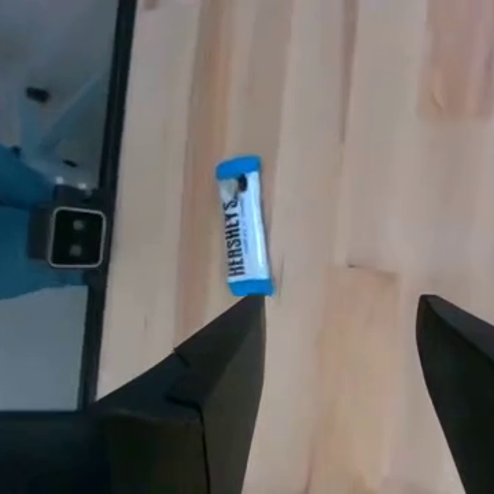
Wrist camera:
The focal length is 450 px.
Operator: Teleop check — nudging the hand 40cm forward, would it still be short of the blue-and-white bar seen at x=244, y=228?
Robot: No
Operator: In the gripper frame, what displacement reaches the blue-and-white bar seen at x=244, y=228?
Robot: Left: 5.5cm / down: 4.1cm / forward: 19.0cm
